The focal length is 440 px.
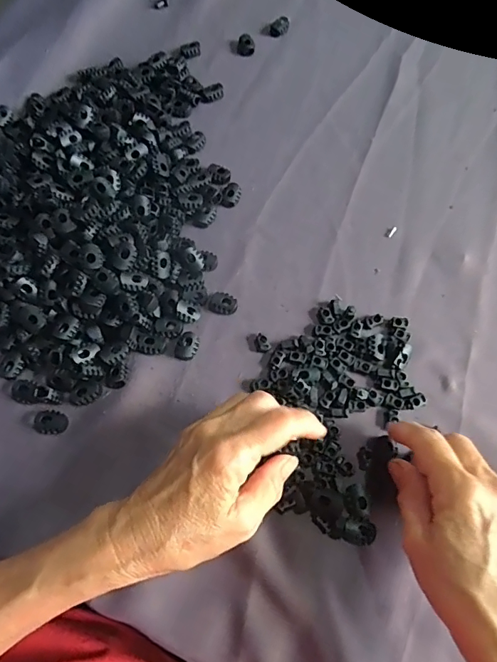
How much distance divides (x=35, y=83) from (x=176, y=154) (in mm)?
182

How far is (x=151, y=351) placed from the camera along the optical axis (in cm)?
34.9

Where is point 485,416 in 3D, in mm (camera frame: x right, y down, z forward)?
(180, 65, 337)

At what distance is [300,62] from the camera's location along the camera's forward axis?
1.554 ft

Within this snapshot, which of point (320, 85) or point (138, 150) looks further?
point (320, 85)

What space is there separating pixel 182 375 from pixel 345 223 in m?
0.20

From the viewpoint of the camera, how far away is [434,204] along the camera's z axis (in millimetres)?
407

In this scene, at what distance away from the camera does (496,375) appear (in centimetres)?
35.0

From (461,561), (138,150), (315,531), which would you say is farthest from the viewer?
(138,150)

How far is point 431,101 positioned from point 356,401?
0.33m

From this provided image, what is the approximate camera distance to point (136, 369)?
341 mm

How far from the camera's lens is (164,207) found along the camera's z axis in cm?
38.5

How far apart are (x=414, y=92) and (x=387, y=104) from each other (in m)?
0.04

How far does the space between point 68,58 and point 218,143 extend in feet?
0.65

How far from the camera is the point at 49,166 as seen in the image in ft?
1.26

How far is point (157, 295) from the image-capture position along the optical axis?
0.35 meters

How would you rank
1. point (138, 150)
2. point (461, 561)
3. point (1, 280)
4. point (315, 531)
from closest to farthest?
1. point (461, 561)
2. point (315, 531)
3. point (1, 280)
4. point (138, 150)

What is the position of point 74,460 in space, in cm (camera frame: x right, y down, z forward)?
(-12.3, 9.2, 31.2)

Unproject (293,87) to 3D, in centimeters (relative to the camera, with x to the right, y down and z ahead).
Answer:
(4.7, -25.5, 46.1)

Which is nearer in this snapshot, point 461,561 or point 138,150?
point 461,561

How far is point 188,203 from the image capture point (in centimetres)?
39.0

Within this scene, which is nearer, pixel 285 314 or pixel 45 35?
pixel 285 314

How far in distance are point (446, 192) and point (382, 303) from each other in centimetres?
13.7
